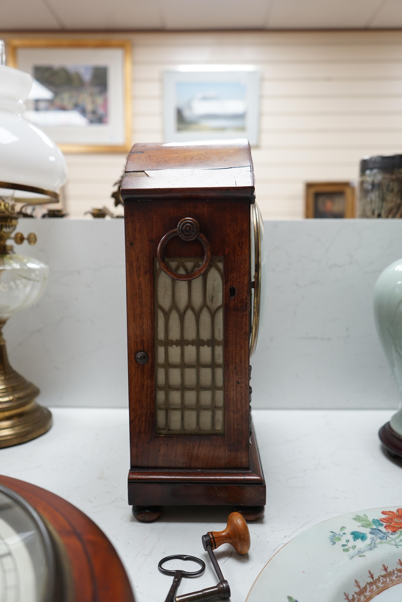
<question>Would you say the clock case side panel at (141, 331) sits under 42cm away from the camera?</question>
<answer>No</answer>
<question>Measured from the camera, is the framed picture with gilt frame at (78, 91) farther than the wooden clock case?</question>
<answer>Yes</answer>
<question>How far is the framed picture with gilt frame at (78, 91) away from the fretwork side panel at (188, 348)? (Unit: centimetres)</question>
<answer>222.5</answer>
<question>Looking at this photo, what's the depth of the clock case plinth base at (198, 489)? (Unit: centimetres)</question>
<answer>67.4</answer>
